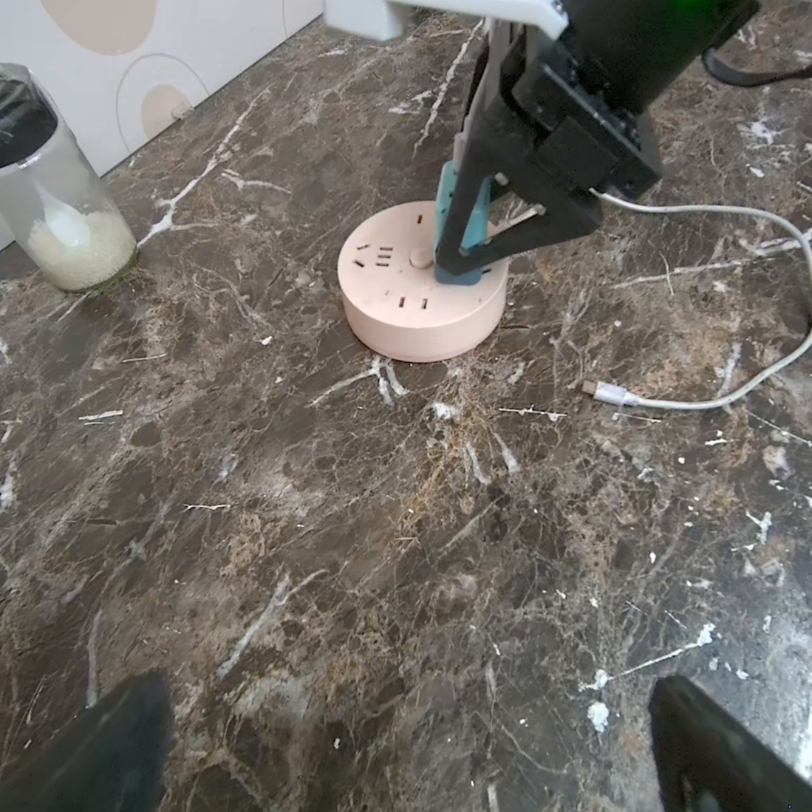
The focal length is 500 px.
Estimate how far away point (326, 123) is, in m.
0.427
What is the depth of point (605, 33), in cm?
17.7
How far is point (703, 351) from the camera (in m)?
0.278
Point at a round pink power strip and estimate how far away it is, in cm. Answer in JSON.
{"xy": [419, 319], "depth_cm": 27.0}
